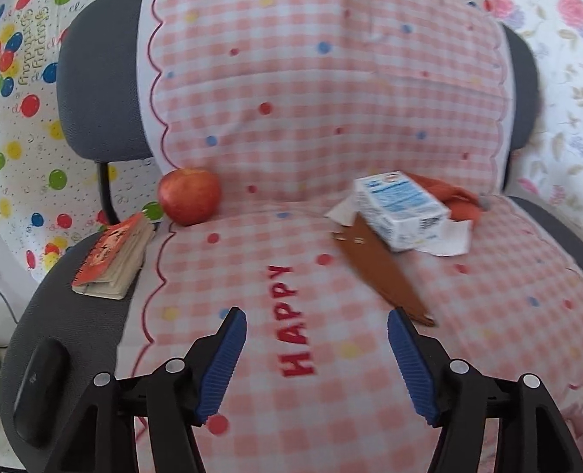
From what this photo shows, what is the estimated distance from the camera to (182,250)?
279 mm

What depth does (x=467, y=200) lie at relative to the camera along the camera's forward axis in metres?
0.307

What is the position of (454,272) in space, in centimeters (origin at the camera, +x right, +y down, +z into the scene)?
(16.0, 3.5, 23.0)

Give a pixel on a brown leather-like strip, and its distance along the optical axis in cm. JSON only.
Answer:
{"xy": [382, 274], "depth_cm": 22.3}

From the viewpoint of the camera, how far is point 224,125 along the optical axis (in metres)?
0.297

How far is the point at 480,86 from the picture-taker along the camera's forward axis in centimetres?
30.4

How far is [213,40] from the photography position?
9.46 inches

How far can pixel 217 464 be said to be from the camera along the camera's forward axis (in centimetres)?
11.7

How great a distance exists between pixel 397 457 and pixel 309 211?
287mm

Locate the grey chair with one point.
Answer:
[94, 77]

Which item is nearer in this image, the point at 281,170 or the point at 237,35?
the point at 237,35

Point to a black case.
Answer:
(38, 388)

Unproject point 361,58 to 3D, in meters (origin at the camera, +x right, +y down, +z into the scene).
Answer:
(0.079, -0.217, 0.266)

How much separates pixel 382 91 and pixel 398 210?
6.38 inches

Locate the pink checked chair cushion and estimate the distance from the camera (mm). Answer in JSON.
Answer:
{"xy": [312, 405], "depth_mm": 147}

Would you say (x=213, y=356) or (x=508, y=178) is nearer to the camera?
(x=213, y=356)

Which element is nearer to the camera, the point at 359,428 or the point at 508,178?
the point at 359,428

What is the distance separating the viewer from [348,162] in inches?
14.06

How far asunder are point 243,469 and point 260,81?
0.351 meters

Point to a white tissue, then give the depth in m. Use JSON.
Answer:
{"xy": [452, 239], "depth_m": 0.251}

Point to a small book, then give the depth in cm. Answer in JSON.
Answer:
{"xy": [112, 256], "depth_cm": 22.5}

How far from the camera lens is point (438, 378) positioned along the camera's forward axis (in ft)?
0.207

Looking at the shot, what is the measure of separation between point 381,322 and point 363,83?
0.889 feet
